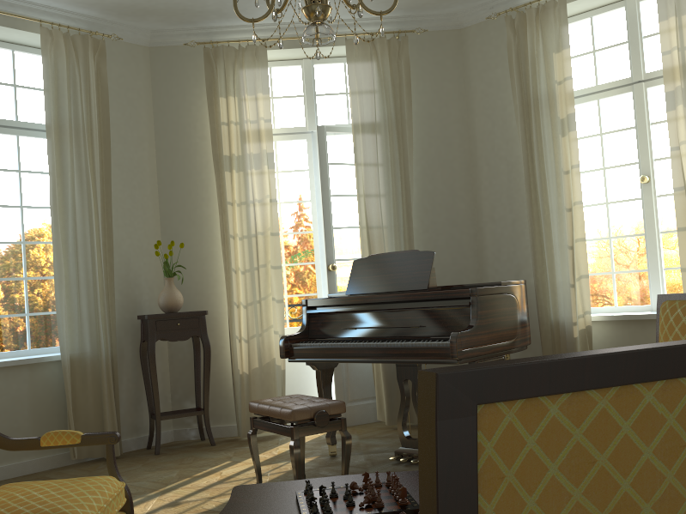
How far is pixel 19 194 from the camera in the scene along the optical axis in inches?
242

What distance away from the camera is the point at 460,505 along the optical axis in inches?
32.9

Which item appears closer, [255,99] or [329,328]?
[329,328]

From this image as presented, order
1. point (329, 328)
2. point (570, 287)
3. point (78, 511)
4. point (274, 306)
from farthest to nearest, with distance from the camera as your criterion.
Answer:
point (274, 306) → point (570, 287) → point (329, 328) → point (78, 511)

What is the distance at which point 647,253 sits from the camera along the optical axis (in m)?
6.09

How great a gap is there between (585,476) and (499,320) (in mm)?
3842

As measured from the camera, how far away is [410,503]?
2.36 metres

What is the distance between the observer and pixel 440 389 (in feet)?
2.68

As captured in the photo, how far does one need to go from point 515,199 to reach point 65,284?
376 cm

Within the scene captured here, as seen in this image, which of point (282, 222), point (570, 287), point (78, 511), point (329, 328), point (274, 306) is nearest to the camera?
point (78, 511)

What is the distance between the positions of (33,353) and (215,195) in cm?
200

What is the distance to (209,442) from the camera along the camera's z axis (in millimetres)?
6448

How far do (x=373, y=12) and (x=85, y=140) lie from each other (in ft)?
12.5

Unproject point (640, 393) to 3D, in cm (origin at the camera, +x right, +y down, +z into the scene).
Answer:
(36, 17, 92)

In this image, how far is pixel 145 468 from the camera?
557 cm

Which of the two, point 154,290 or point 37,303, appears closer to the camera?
point 37,303

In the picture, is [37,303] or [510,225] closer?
[37,303]

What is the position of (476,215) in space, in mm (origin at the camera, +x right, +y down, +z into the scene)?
(1192, -369, 6825)

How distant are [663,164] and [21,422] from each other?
5.32 meters

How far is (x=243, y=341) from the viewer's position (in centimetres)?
651

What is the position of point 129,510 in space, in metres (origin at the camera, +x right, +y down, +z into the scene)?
(-0.83, 0.98, 2.94)

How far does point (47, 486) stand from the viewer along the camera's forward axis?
2.62 meters

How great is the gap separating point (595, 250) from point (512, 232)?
703 millimetres
